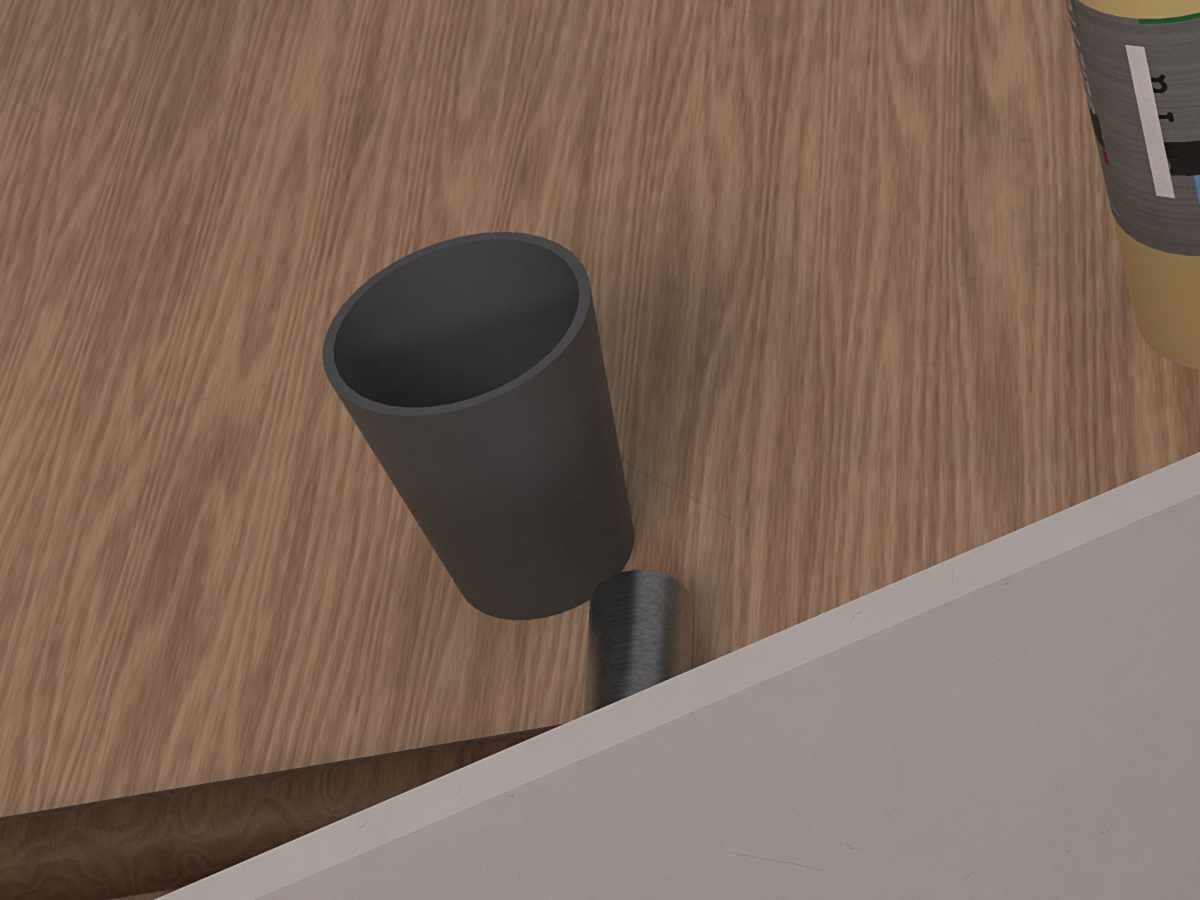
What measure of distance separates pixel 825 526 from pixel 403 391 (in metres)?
0.117

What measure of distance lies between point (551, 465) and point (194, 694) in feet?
0.411

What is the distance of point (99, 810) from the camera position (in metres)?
0.859

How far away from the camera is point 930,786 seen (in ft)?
2.376

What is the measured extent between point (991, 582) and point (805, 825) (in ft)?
0.221

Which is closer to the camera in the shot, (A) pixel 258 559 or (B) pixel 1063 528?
(B) pixel 1063 528

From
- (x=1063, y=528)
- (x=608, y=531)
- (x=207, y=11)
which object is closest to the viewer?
(x=1063, y=528)

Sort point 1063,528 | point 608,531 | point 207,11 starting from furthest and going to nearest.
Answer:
point 207,11 → point 608,531 → point 1063,528

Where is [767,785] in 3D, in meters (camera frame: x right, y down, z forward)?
(0.035, 0.069, 0.710)

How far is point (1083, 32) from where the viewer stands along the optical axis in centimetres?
85.5

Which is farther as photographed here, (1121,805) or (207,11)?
(207,11)

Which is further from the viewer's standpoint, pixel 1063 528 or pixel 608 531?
pixel 608 531

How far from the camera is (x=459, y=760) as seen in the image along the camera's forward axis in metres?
0.837

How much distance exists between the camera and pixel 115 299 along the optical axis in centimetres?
106.9

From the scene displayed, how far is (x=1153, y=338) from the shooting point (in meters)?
0.917

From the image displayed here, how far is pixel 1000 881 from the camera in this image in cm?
74.7

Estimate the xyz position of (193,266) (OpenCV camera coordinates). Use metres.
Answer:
(-0.127, -0.057, 1.071)

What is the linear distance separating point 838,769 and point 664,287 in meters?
0.309

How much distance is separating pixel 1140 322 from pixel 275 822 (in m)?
0.268

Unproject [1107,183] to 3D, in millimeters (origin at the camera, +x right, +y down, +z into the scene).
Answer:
(132, -69, 894)

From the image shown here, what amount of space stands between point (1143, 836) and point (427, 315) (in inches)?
10.03

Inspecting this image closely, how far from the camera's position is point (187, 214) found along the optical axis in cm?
109.4

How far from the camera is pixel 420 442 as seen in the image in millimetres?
857
